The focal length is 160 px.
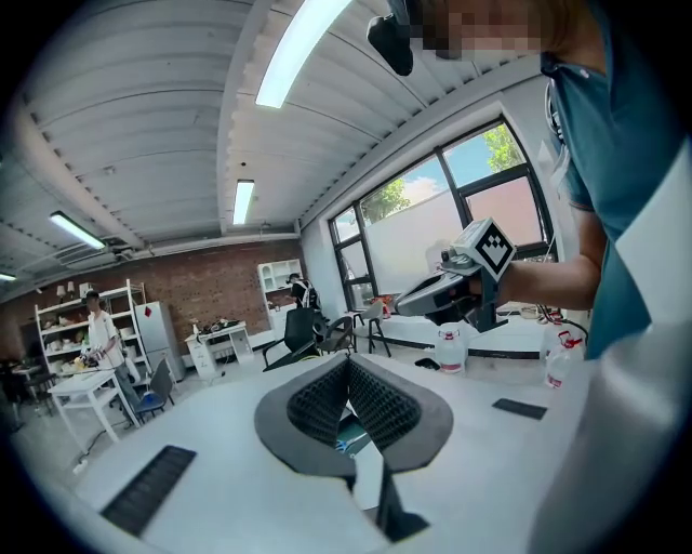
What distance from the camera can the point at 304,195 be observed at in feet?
10.570

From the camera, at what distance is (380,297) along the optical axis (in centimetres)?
335.0

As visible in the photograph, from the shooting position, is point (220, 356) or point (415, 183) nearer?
point (415, 183)

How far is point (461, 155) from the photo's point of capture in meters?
1.702

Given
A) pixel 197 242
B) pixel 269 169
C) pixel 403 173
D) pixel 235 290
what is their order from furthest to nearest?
pixel 235 290 → pixel 197 242 → pixel 403 173 → pixel 269 169

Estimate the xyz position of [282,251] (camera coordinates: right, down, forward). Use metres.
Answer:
(-1.892, -0.671, 4.468)

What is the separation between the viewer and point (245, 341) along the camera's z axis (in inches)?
127.24

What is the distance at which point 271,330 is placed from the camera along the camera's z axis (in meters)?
4.014

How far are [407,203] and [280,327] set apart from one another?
13.362 ft

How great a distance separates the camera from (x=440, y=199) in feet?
6.908

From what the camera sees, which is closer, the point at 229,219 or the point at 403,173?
the point at 403,173

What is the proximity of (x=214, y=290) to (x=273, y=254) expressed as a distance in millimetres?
1772

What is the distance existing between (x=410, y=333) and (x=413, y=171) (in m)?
2.662

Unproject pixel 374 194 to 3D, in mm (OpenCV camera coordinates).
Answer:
(508, -1581, 2982)

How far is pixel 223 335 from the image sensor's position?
320.5 centimetres

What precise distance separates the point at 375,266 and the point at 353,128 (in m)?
2.452

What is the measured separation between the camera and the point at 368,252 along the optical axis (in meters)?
3.396
